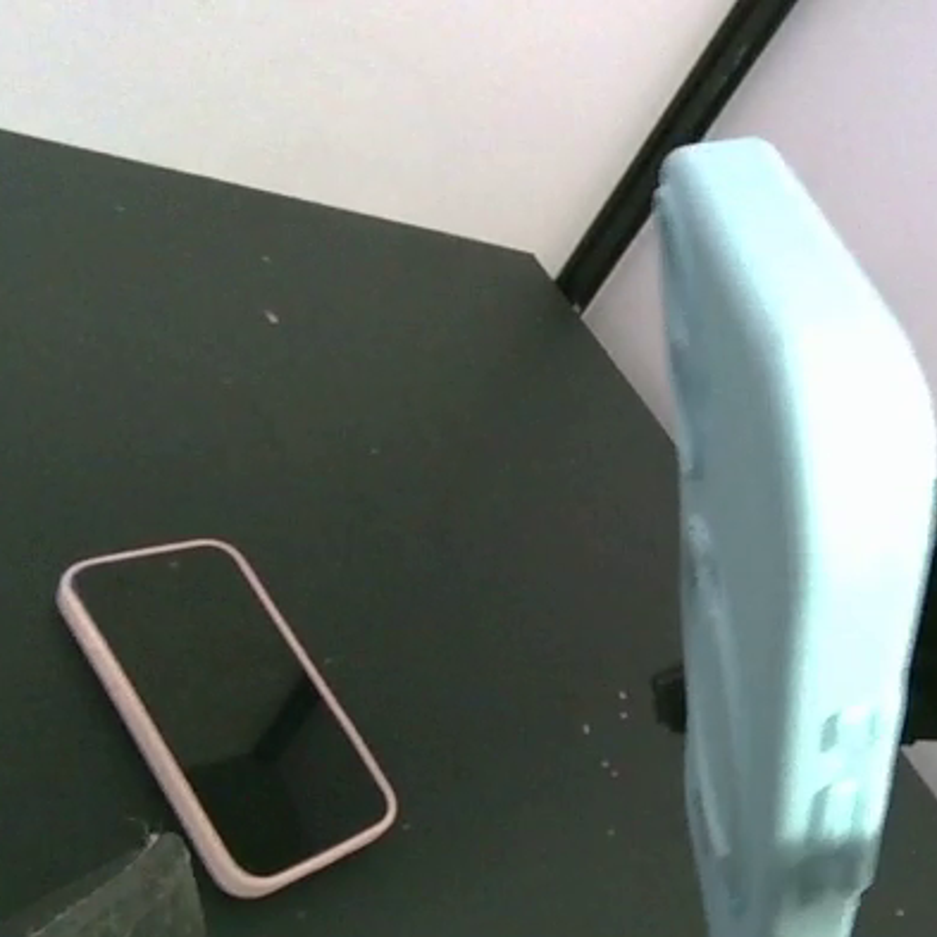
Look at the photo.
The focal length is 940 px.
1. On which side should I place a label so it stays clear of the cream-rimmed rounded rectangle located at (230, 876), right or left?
Right.
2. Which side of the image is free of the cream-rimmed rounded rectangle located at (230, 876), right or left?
Right.
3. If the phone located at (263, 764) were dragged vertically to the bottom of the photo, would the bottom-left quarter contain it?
Yes.
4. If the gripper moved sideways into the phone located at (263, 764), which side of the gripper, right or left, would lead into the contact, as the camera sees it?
Left.
